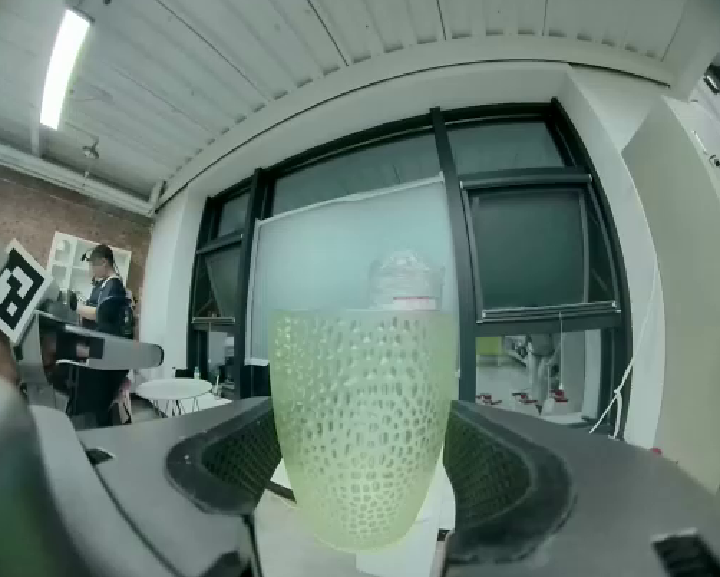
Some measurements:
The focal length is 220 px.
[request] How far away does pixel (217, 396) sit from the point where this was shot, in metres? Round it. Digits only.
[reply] 1.6
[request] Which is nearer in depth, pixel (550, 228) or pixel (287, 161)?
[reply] pixel (550, 228)
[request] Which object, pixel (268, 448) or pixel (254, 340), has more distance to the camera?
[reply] pixel (254, 340)
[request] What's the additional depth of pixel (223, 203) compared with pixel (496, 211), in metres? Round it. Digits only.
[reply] 1.2
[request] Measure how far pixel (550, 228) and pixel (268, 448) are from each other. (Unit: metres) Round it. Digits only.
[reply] 1.6
